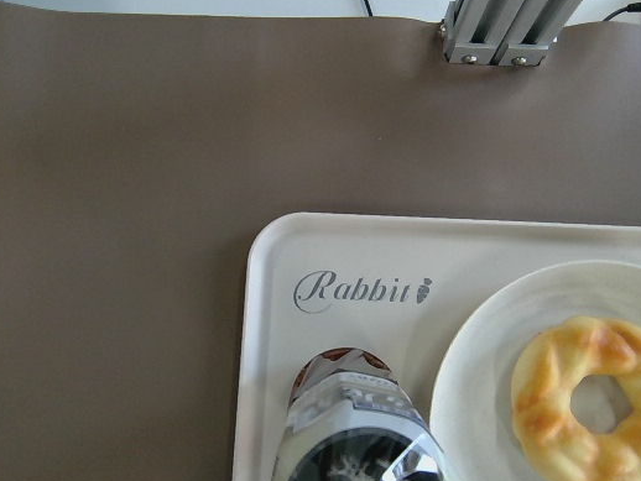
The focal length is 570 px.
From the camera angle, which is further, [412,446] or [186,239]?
[186,239]

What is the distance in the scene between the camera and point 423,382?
354 millimetres

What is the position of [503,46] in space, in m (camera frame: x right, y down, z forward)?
(0.116, -0.124, 0.368)

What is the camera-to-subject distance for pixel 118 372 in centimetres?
36.1

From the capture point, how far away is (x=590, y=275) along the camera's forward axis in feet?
1.130

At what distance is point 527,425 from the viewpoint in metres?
0.323

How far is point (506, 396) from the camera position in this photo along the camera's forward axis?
13.65 inches

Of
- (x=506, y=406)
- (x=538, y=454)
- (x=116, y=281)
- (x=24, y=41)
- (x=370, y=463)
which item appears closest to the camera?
(x=370, y=463)

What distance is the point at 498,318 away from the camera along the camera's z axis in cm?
34.8

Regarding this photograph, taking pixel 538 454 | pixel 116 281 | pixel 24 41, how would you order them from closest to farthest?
pixel 538 454 < pixel 116 281 < pixel 24 41

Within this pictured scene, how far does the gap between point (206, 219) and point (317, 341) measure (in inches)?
4.27

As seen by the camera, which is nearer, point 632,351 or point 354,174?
point 632,351

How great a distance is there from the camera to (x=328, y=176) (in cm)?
38.0

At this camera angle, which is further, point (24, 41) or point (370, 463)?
point (24, 41)

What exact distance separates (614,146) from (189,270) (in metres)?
0.290

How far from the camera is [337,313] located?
363mm

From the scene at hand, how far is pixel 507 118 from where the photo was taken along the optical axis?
1.255ft

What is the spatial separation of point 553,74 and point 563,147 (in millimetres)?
51

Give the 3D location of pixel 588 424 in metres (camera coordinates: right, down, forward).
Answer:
(0.162, 0.111, 0.341)

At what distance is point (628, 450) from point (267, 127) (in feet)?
0.961

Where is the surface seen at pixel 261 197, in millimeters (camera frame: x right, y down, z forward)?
(-39, -29, 379)

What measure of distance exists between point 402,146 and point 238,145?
11.0cm

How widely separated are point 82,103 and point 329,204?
18.3 centimetres
